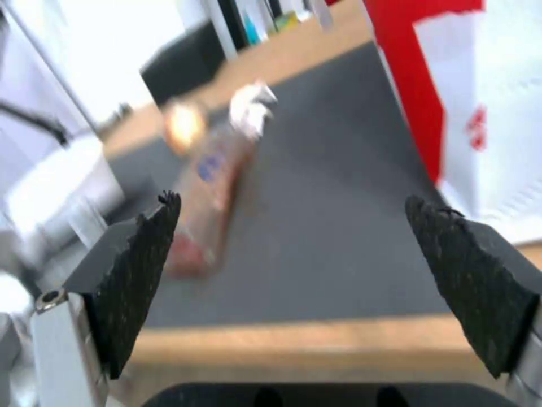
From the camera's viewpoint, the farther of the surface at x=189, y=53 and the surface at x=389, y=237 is the surface at x=189, y=53.
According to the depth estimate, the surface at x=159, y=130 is 709 mm from the camera.
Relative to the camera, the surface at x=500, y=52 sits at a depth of 151 mm.
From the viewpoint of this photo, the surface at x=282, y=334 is 247 mm away.
